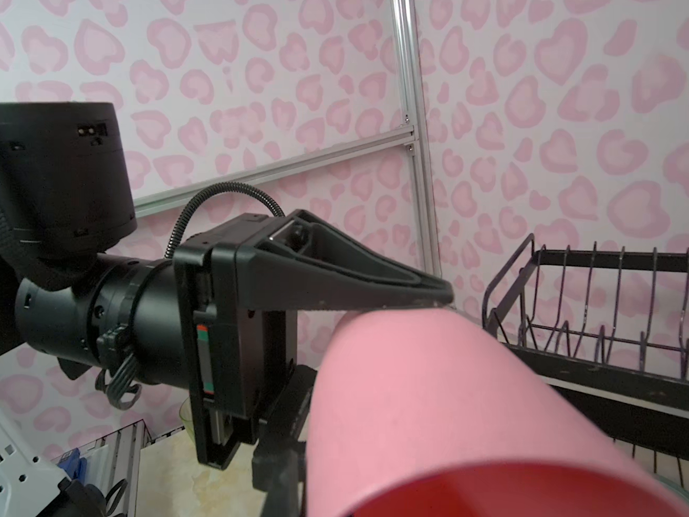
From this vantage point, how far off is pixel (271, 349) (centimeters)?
17.7
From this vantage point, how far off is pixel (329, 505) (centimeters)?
6.6
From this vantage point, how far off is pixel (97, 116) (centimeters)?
14.3
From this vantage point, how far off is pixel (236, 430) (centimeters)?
16.2
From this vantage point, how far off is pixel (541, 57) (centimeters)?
58.2
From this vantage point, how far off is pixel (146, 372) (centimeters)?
15.1
